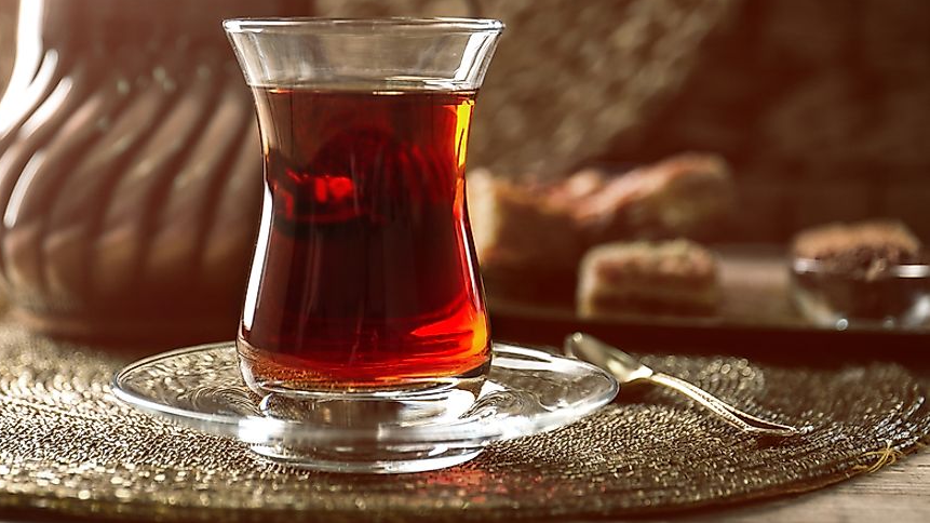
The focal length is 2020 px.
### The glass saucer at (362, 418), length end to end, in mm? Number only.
111

